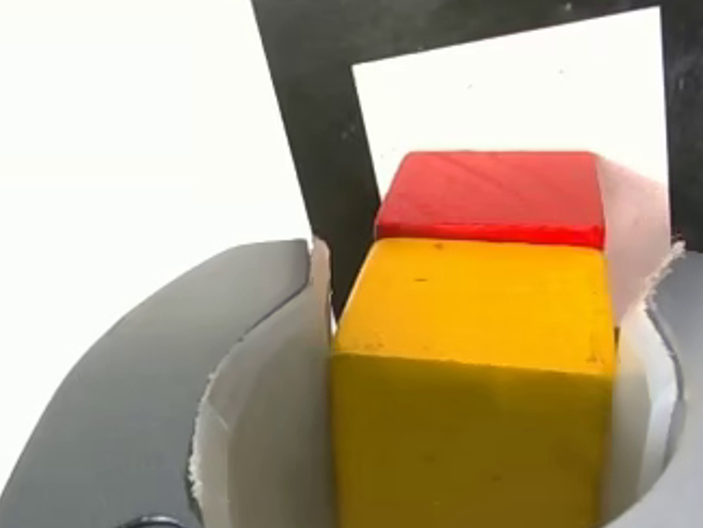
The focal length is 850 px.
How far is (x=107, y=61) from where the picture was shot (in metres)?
0.193

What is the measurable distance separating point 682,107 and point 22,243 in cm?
16.1

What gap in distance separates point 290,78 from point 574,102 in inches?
2.36

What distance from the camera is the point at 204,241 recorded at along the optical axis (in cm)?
20.8

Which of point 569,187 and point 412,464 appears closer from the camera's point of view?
point 412,464

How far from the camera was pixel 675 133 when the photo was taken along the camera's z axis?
0.579ft

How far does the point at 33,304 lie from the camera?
227mm

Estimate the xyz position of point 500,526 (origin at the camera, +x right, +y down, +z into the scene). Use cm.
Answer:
(2.1, 3.7, 11.6)

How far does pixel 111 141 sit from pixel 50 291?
49 millimetres

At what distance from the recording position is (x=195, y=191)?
0.203 meters

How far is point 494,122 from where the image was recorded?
18.2cm

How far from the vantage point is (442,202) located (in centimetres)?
15.1

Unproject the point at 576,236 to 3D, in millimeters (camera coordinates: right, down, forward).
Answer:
(36, -4, 138)

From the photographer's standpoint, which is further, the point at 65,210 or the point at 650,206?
the point at 65,210

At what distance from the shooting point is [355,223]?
0.652 ft

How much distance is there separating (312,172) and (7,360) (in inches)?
4.38

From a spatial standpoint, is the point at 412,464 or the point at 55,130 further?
the point at 55,130

